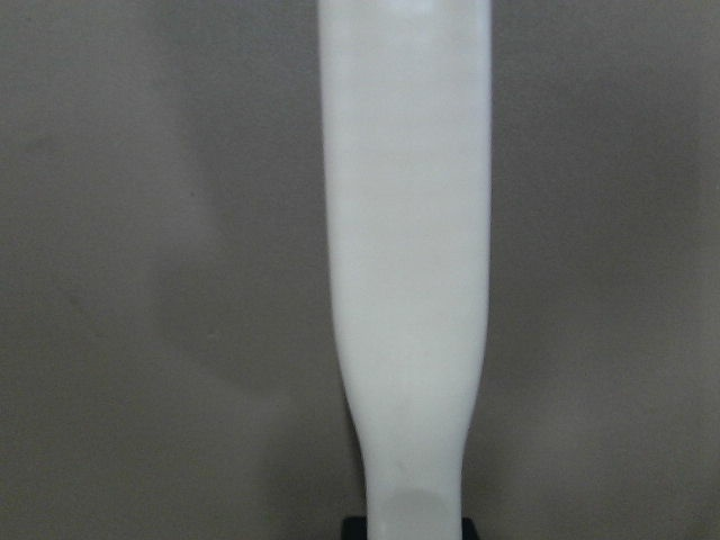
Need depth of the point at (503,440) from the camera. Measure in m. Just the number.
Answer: 0.204
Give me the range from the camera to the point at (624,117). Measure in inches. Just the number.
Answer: 7.1
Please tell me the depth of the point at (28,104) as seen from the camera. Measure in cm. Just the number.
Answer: 18.3
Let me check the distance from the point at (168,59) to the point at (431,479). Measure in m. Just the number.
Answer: 0.158
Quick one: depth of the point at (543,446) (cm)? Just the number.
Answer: 20.4
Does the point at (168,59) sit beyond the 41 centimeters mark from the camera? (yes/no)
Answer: no
